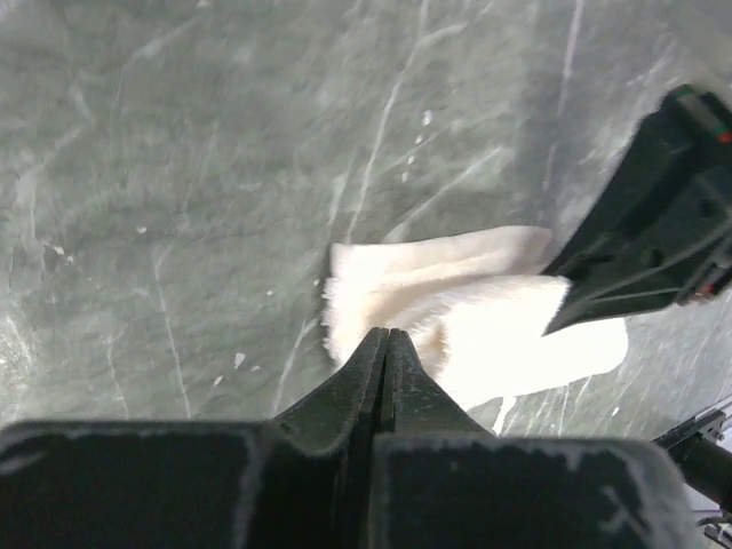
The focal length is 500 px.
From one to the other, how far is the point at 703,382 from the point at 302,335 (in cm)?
56.5

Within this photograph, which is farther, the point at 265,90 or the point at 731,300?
the point at 731,300

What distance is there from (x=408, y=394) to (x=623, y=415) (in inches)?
18.65

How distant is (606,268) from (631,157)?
0.051m

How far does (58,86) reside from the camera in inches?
6.51

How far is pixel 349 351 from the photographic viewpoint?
25.5cm

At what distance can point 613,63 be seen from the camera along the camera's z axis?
0.981 feet

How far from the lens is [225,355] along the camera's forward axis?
22.5 centimetres

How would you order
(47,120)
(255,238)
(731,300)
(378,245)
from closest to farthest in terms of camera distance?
(47,120) < (255,238) < (378,245) < (731,300)

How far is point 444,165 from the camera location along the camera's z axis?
25.5 centimetres

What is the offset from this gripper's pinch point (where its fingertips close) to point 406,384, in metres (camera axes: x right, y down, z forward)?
(0.000, 0.003, -0.054)

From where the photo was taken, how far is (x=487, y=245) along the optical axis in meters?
0.287

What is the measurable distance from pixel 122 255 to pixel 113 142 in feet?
0.134

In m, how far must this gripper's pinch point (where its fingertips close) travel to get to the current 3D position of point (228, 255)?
0.093

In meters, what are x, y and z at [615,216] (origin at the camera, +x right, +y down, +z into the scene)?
(0.113, -0.026, 0.214)

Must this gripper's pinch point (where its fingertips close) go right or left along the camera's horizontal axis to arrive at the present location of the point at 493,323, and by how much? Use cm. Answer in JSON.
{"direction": "right", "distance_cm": 4.8}

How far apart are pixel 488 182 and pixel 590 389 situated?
24.5 centimetres

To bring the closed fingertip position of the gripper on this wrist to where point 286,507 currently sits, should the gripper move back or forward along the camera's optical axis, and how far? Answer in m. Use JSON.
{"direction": "back", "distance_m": 0.107}

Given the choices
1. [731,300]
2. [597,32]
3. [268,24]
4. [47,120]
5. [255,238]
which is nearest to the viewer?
[47,120]

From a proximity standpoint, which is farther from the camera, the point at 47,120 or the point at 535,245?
the point at 535,245

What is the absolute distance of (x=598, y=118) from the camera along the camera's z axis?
308 mm

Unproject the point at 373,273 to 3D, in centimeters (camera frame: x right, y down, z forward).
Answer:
(0.4, 0.0, 25.0)

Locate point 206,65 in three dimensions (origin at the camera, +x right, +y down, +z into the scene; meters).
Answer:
(-0.057, -0.076, 0.184)

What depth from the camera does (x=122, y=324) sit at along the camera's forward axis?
198 mm

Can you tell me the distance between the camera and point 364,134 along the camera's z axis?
22.6 centimetres
